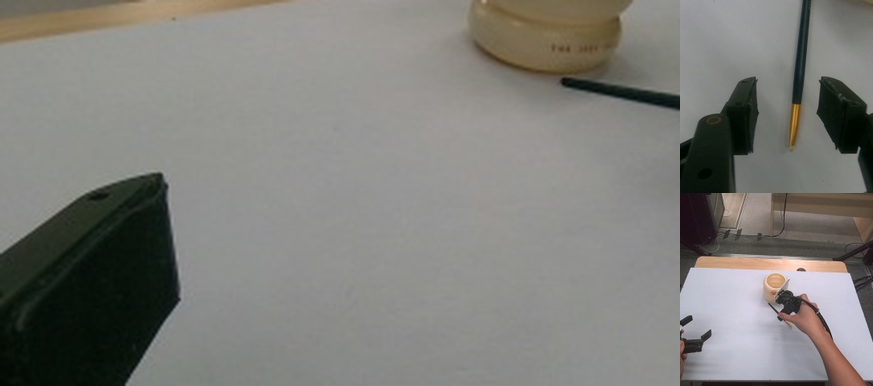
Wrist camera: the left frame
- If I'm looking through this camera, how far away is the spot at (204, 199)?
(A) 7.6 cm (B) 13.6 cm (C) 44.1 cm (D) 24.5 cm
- (D) 24.5 cm
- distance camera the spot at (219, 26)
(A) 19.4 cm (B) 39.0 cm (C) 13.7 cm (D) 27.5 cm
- (B) 39.0 cm
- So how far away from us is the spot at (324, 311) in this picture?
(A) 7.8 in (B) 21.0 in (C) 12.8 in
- (A) 7.8 in
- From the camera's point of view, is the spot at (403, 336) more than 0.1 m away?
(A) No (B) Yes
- (B) Yes
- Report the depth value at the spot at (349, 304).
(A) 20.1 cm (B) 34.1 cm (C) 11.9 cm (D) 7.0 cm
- (A) 20.1 cm
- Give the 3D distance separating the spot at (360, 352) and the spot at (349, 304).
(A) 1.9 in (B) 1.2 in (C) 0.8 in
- (C) 0.8 in
